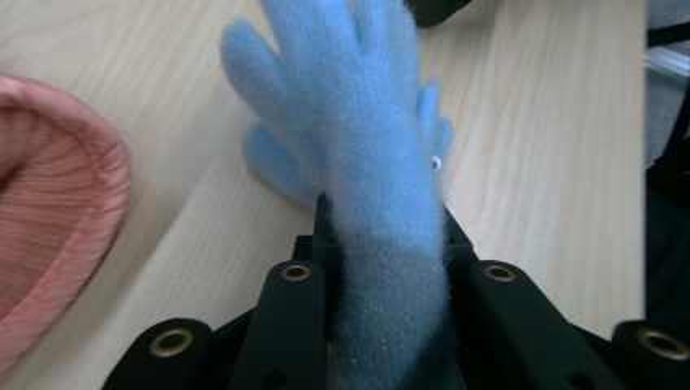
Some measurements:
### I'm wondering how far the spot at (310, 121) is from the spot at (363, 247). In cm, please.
3.3 cm

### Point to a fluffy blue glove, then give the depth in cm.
(358, 153), 8.0 cm

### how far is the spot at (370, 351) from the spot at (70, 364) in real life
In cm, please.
9.0 cm

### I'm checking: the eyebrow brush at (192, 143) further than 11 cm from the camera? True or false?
not in frame

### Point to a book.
not in frame

